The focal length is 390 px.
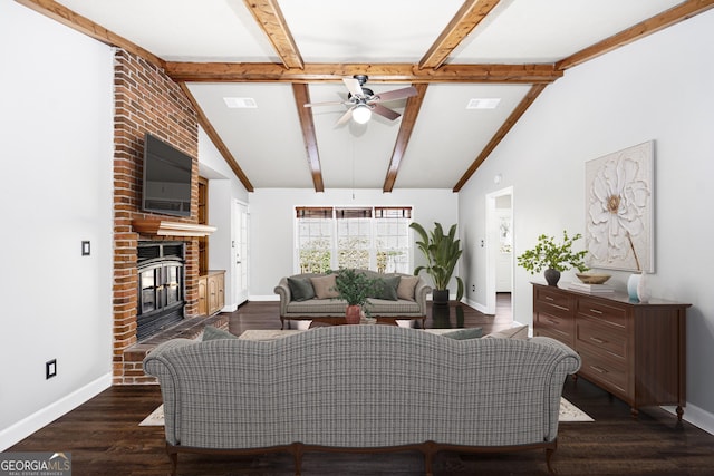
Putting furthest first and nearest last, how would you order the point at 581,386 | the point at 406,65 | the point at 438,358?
the point at 406,65 → the point at 581,386 → the point at 438,358

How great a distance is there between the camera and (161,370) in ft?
6.84

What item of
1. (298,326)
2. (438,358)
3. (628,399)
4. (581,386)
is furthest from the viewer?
(298,326)

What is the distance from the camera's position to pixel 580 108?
4273mm

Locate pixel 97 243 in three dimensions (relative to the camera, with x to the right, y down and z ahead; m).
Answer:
(-2.28, 0.05, 3.46)

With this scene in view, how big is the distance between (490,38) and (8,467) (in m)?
4.98

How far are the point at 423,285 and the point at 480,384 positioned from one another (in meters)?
3.44

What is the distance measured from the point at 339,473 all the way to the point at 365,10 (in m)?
3.46

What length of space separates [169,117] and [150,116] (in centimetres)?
47

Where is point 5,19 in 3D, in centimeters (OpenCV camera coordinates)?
(-229, -142, 256)

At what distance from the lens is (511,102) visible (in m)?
5.40

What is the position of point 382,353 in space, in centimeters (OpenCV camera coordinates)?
(13, 61, 207)

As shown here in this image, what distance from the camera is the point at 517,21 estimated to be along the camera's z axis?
353 centimetres

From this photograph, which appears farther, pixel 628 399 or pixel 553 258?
pixel 553 258

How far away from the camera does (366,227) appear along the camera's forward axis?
27.9 ft

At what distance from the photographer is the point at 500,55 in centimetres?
435

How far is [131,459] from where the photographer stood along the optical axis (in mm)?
2377

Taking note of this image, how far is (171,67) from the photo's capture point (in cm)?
451

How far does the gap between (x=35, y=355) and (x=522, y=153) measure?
5.79m

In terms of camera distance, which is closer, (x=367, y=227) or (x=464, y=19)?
(x=464, y=19)

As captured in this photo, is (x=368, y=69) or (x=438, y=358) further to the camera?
(x=368, y=69)

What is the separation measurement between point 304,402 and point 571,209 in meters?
3.79

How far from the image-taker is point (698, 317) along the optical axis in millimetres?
2877
